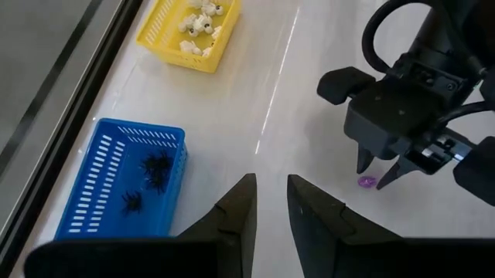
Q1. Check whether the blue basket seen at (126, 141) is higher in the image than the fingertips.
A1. Yep.

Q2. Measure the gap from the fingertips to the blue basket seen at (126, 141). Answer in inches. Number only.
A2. 11.5

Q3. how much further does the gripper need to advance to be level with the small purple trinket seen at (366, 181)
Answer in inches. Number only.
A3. 6.9

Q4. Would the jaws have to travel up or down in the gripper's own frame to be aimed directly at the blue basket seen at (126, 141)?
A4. down

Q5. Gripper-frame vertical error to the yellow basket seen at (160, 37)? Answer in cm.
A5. 7.5 up

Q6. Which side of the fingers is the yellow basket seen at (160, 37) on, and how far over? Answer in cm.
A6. 14.5 to the left

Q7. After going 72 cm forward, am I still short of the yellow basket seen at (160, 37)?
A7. Nope.

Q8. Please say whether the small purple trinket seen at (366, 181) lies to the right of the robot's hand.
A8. Yep.

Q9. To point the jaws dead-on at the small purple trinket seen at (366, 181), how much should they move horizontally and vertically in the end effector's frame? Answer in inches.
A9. 5.3 to the right, then 3.8 down

